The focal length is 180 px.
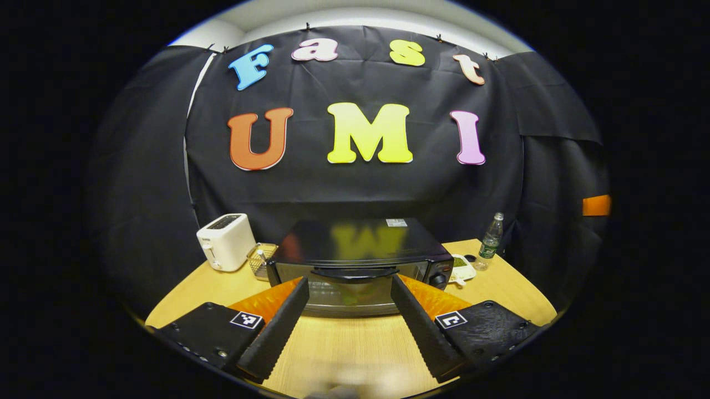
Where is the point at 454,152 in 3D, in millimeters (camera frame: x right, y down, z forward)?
(418, -243, 616)

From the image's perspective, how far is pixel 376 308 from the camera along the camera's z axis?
0.29 metres

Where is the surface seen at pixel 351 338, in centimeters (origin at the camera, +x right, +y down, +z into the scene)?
(-0.1, 30.0, 25.2)

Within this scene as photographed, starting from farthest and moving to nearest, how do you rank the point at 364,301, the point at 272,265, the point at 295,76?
the point at 295,76
the point at 364,301
the point at 272,265

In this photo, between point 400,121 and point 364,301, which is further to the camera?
point 400,121

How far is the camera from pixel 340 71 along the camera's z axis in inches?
20.73

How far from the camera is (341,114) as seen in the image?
0.58 meters

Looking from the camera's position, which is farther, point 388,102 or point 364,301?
point 388,102

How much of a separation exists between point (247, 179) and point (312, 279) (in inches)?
21.83

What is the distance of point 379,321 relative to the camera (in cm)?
29.7

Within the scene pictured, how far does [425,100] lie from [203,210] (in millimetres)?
1151

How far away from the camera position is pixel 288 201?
0.63 metres

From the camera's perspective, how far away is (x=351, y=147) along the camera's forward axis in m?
0.61

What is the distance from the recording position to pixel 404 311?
0.333 ft

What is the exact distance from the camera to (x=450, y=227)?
696 mm

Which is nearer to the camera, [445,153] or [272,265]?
[272,265]

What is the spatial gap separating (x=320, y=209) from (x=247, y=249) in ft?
1.03

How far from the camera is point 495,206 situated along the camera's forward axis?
0.66 m

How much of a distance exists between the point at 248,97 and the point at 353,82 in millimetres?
450

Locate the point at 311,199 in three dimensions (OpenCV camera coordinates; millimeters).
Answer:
(-151, -19, 636)

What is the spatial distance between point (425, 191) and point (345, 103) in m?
0.49

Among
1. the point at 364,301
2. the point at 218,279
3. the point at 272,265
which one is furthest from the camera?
the point at 218,279

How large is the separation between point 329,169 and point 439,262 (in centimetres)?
50.2
